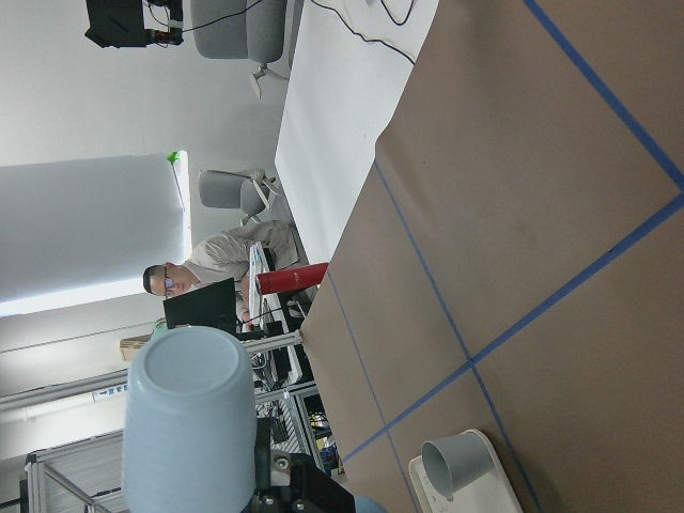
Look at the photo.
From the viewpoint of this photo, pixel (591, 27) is 46.0 cm away.
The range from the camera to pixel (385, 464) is 109.2 cm.
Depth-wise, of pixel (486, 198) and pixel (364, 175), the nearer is pixel (486, 198).
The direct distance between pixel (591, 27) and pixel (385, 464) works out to 93.6 cm.
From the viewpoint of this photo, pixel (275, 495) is 29.0 cm away.
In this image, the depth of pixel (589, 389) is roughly 53.2 cm.
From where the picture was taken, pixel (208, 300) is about 224.5 cm away.
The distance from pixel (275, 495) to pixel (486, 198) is 46.5 cm.
